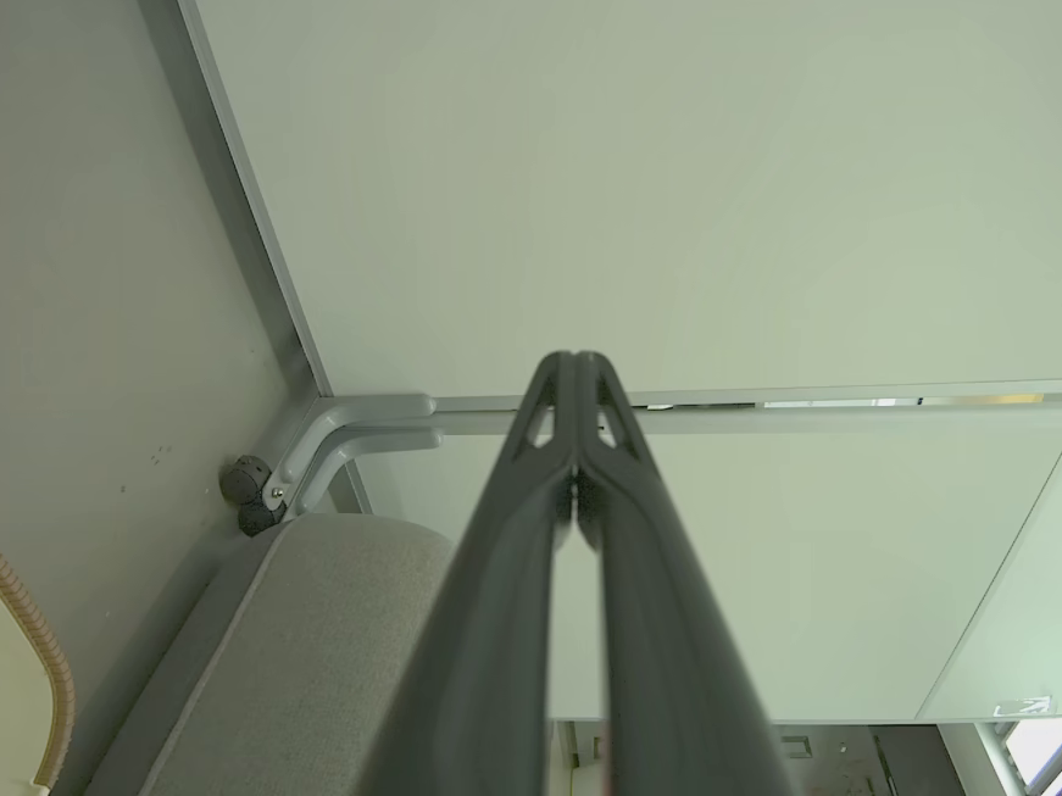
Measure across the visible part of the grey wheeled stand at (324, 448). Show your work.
Real size ≈ 32.5 cm
Edges: (227, 499), (426, 397)
Size in the image = √((426 - 227)² + (499 - 397)²) = 224 px
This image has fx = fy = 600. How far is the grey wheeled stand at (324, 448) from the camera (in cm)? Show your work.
Distance from the camera = focal length × real size / size in the image = 600 × 32.5 / 224 = 87.1 cm
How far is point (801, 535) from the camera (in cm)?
111.0
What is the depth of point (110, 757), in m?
0.585
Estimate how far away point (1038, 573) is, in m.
1.160
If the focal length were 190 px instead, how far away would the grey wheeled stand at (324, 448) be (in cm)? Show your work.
Distance from the camera = focal length × real size / size in the image = 190 × 32.5 / 224 = 27.6 cm
